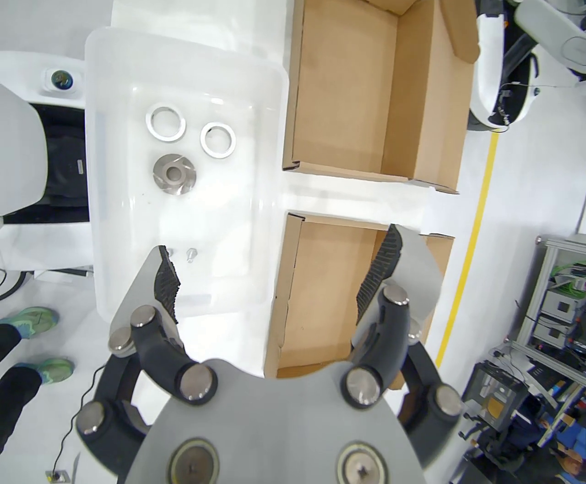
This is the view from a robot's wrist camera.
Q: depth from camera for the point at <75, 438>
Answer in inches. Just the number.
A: 42.4
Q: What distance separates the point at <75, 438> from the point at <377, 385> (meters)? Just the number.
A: 1.843
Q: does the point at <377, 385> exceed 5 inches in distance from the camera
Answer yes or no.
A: No.
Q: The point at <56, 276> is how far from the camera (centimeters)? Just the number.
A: 80.7
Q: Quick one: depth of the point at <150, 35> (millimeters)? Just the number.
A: 199
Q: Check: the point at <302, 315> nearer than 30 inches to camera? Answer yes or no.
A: Yes.
